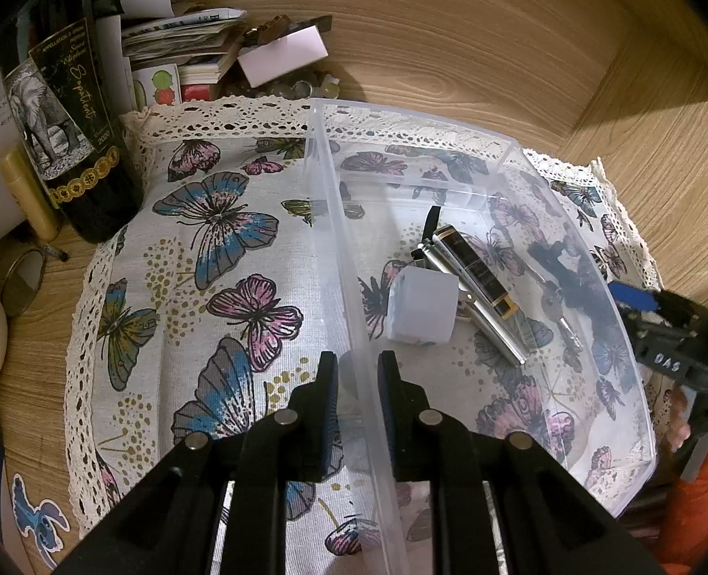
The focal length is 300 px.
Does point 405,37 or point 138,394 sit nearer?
point 138,394

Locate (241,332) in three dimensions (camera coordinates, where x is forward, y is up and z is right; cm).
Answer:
(14.8, -2.4, -6.0)

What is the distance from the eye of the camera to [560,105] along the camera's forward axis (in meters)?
0.311

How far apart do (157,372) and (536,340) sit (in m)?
0.246

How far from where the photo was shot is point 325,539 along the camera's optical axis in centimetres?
10.4

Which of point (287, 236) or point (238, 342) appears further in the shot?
point (287, 236)

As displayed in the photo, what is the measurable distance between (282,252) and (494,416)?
0.167 meters

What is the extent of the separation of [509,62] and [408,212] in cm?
28.7

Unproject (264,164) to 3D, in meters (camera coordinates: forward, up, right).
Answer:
(0.214, 0.098, -0.071)

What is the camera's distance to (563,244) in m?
0.161

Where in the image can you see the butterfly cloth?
[205,274]

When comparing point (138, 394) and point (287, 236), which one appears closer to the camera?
point (138, 394)

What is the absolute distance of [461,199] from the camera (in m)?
0.242

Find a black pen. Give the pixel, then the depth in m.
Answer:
[474,274], 0.184 m

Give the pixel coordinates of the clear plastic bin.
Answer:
(609, 310)

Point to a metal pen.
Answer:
[498,334]

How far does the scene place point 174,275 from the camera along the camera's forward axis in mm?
158

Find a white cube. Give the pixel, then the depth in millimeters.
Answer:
(424,308), 141 millimeters

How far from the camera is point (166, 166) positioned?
0.194m

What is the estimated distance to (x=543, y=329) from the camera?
0.192 m

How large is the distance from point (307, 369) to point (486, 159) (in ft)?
0.671

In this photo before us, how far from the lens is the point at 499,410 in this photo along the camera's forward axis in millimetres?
155
